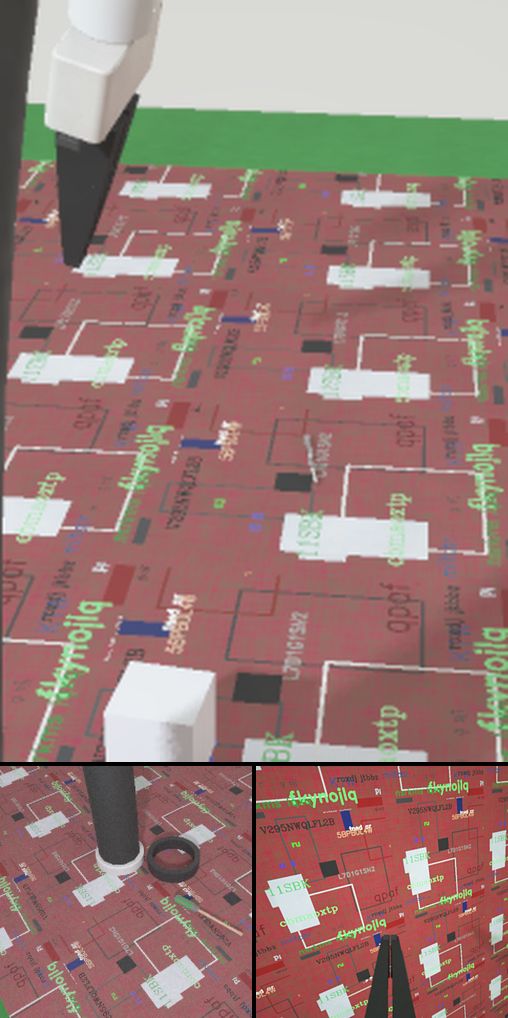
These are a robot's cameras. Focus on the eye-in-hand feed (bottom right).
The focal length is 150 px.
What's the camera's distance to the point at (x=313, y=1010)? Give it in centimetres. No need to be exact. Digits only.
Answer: 28
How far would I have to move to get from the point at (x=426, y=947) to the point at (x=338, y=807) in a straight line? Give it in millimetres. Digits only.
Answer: 314
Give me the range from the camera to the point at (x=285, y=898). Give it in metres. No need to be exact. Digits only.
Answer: 0.23
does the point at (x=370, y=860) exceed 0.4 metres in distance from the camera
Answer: no
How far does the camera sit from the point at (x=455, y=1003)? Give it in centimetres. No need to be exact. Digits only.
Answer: 39
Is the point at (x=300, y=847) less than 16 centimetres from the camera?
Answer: no
